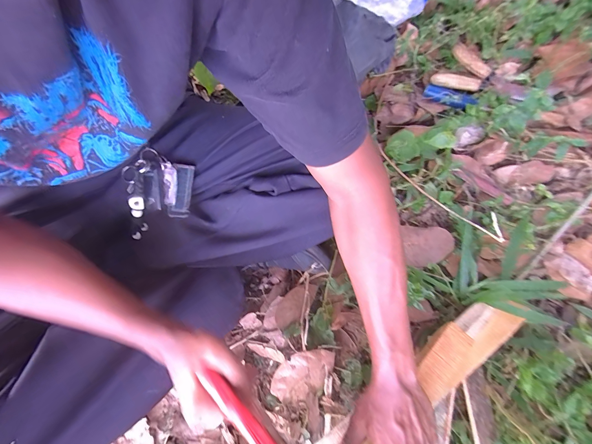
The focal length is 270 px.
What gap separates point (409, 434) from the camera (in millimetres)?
297

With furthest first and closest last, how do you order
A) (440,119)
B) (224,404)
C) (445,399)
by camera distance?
(440,119)
(445,399)
(224,404)

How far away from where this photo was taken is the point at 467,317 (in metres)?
0.417

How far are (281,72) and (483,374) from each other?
0.503 metres

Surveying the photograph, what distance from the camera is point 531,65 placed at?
539 millimetres

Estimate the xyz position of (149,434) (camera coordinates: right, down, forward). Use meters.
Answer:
(-0.220, 0.318, 0.404)

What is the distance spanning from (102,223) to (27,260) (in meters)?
0.122

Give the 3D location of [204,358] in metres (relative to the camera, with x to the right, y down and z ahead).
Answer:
(-0.093, 0.139, 0.275)

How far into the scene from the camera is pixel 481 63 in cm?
51.8

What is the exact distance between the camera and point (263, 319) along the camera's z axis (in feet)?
1.553

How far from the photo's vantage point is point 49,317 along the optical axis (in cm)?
28.1

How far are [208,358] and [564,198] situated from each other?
0.617 metres

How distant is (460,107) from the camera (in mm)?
503

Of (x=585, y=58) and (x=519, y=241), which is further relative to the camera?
(x=585, y=58)

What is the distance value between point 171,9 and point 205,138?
8.86 inches

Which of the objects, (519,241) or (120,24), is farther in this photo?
(519,241)

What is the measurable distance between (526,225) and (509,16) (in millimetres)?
394

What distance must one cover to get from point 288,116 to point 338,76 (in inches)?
1.92

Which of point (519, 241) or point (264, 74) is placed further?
point (519, 241)

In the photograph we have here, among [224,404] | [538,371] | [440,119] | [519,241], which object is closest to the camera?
[224,404]

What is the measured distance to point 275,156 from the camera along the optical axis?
36.0 centimetres

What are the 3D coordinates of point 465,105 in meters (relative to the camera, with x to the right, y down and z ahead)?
(0.309, -0.212, 0.491)

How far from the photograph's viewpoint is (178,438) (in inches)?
16.25
